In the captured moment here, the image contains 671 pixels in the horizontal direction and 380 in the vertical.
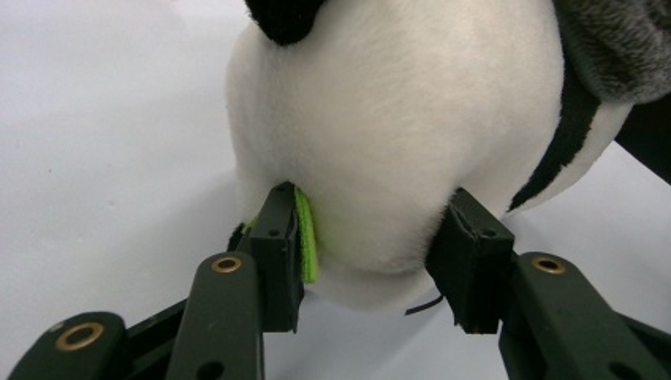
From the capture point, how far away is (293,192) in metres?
0.10

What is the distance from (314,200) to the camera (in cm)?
9.4

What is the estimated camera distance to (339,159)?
0.10m

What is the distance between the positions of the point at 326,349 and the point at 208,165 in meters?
0.11

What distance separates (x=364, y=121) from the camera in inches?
3.74

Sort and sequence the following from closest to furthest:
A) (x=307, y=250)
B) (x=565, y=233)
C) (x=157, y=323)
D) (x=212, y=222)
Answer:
(x=157, y=323)
(x=307, y=250)
(x=212, y=222)
(x=565, y=233)

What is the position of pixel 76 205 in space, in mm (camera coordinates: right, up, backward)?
(-107, -6, -141)

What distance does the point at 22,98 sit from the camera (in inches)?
6.26

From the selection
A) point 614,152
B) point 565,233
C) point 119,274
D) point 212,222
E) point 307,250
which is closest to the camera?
point 307,250

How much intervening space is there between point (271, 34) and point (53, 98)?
0.488ft

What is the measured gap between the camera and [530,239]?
0.831 ft

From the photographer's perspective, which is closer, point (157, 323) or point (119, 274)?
point (157, 323)

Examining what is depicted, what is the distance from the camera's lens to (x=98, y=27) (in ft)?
0.68

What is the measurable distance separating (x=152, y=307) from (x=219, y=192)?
0.06 meters

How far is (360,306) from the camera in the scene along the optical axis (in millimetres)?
117

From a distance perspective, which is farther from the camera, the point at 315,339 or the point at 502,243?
the point at 315,339

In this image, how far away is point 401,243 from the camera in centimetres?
9.1

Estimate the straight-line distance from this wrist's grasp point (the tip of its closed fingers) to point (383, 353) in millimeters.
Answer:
80

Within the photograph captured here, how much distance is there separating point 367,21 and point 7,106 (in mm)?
169

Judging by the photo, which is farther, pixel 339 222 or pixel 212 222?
pixel 212 222

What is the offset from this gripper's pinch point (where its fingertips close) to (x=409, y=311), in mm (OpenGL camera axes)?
(28, -54, -60)

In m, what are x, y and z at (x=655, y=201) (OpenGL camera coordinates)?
(0.369, -0.013, -0.392)

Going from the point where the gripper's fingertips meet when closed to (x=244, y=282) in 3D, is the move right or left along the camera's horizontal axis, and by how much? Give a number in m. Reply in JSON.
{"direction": "left", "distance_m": 0.027}

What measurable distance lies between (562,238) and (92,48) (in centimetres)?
34.9

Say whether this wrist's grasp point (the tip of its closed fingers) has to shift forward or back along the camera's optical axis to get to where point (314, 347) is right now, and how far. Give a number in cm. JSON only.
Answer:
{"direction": "forward", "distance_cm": 3.2}

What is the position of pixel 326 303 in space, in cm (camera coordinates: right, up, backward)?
(-0.4, -5.2, -16.0)
